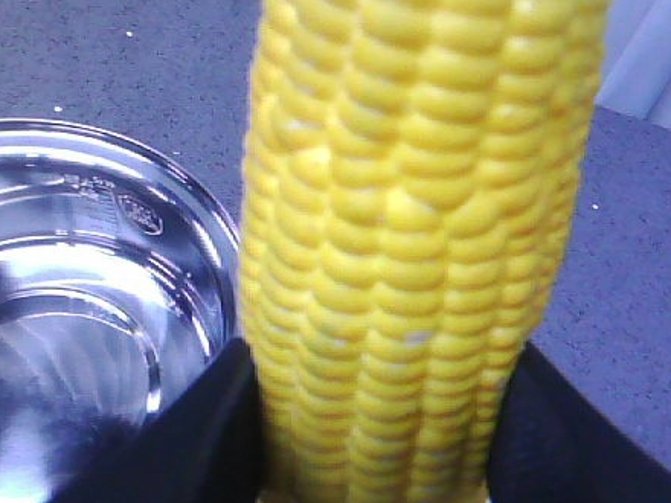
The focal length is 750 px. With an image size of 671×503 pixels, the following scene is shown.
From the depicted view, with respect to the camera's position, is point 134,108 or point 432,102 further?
point 134,108

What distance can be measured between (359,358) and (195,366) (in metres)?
0.34

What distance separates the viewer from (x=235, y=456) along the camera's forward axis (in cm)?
9.9

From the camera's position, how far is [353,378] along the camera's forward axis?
0.318 ft

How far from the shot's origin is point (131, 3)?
0.62 metres

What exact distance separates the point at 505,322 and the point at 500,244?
1.2cm

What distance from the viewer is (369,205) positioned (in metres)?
0.09

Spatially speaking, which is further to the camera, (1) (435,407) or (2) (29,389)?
(2) (29,389)

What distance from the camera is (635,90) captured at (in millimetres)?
640

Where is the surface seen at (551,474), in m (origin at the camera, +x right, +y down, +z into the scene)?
(0.025, 0.026, 0.088)

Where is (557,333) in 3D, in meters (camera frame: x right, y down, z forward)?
(0.148, 0.054, 0.499)

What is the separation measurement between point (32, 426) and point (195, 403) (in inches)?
14.06

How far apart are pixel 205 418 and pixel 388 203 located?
0.112 feet

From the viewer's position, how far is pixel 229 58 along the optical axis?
0.61 metres

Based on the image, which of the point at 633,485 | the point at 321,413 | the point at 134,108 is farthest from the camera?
the point at 134,108

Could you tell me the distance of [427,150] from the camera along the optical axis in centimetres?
8.6

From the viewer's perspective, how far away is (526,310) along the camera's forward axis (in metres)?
0.10

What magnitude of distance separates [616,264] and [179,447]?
500mm

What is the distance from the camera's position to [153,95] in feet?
1.88

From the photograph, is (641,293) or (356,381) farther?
(641,293)

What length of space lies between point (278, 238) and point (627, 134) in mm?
582

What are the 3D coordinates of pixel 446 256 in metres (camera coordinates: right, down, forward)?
(0.014, 0.001, 0.093)

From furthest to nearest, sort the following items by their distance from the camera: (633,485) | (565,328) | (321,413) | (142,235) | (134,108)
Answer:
(134,108) > (565,328) > (142,235) > (321,413) > (633,485)
